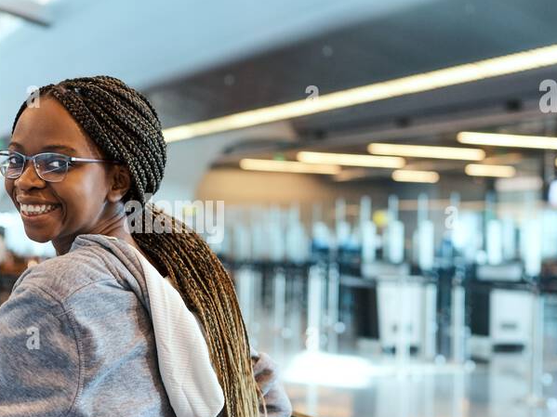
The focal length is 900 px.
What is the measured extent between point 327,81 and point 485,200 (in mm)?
10134

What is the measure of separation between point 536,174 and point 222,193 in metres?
8.57

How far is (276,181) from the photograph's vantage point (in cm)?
2393

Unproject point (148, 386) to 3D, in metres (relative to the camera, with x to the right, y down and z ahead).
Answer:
(-0.17, 0.23, 1.14)

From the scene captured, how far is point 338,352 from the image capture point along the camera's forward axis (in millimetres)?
12279

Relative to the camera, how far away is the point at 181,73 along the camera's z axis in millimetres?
10182

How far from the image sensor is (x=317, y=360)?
35.4ft

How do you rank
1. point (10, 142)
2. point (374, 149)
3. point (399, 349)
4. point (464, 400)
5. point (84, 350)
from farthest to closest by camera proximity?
point (374, 149), point (399, 349), point (464, 400), point (10, 142), point (84, 350)

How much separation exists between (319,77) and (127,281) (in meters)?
8.08

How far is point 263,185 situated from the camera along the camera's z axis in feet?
78.7

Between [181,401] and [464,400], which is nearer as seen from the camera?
[181,401]

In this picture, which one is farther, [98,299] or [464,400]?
[464,400]

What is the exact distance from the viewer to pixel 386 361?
1146 cm

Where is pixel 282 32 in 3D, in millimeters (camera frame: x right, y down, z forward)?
(20, -1552, 8120)

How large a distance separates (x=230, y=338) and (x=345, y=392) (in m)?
7.65

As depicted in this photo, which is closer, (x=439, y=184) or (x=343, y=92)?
(x=343, y=92)

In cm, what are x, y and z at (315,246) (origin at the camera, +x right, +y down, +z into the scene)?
(87, 93, 2187)

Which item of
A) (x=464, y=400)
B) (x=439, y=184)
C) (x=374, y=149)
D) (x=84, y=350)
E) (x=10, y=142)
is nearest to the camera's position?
(x=84, y=350)

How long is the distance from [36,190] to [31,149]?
6 centimetres

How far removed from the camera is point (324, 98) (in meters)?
10.0

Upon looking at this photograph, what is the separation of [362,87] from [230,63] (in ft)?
4.44

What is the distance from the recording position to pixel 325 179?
80.0 feet

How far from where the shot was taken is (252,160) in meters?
22.5
